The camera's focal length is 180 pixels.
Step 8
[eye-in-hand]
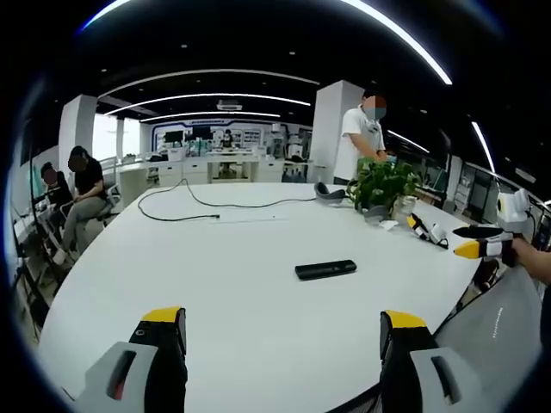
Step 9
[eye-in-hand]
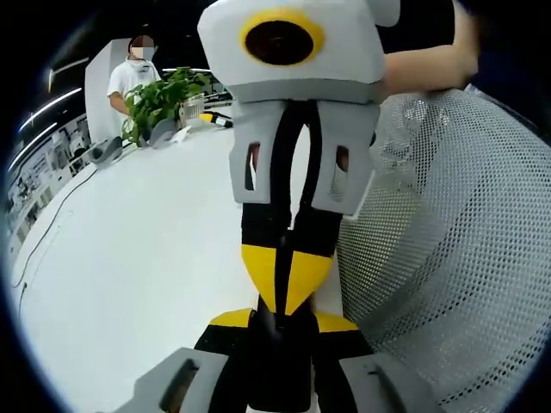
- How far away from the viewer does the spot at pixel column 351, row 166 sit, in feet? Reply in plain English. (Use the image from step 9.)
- Its depth is about 0.3 feet.
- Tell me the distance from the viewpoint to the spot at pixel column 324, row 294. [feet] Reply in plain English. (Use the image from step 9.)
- Looks like 0.5 feet.
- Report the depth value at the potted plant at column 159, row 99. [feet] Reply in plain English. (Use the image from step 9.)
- Around 1.3 feet.
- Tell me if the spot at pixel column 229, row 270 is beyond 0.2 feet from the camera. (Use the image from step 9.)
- Yes.
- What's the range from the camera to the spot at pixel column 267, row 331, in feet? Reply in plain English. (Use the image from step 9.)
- Close to 0.3 feet.
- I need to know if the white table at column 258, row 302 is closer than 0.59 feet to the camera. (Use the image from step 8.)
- No.
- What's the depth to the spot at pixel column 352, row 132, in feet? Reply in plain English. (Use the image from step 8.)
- Looks like 4.0 feet.
